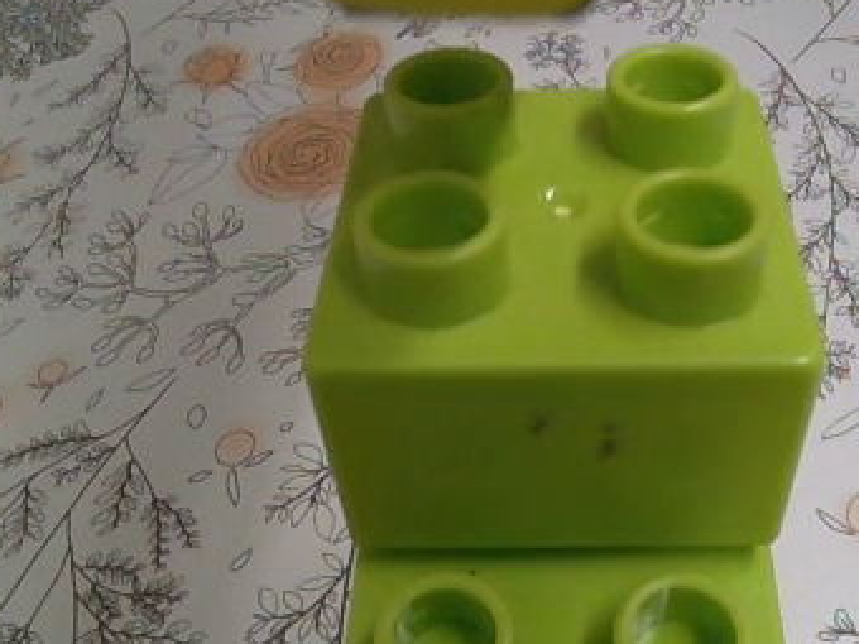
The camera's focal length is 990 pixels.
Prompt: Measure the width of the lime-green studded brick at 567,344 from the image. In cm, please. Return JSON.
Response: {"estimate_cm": 3.1}

